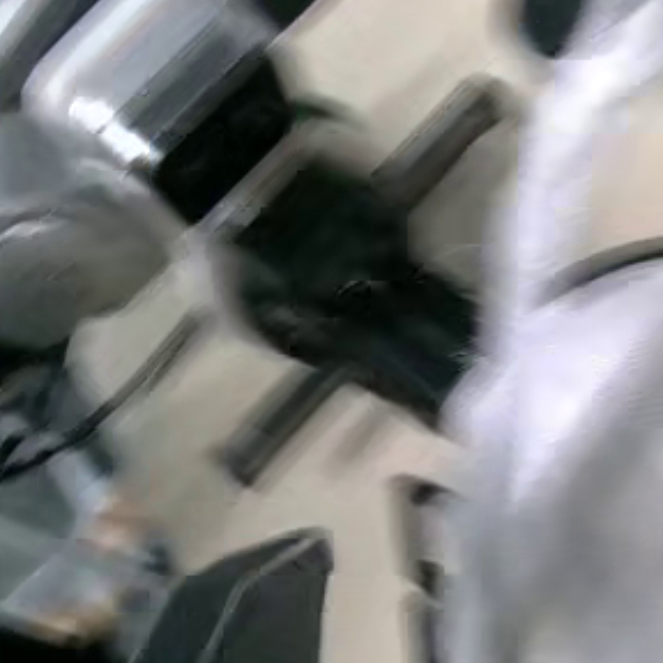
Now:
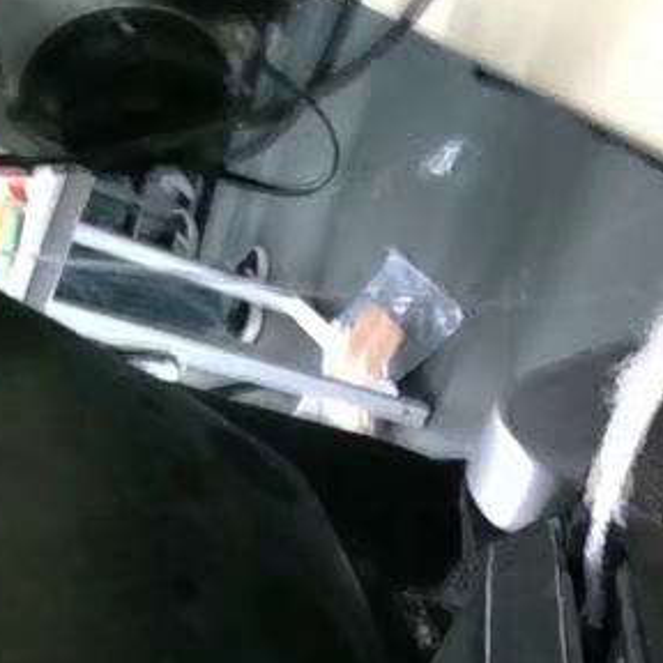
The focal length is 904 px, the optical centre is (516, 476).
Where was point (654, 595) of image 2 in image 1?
on the gripper
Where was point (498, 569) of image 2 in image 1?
on the gripper
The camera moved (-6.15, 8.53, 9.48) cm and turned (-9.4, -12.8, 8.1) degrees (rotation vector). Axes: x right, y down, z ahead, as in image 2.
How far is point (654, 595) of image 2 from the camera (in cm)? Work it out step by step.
Same point in image 1: it moves with the camera, so can't triangulate
Depth by eye ≈ 7.7 cm
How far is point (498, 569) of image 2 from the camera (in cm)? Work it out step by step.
Same point in image 1: it moves with the camera, so can't triangulate
Depth by eye ≈ 8.4 cm
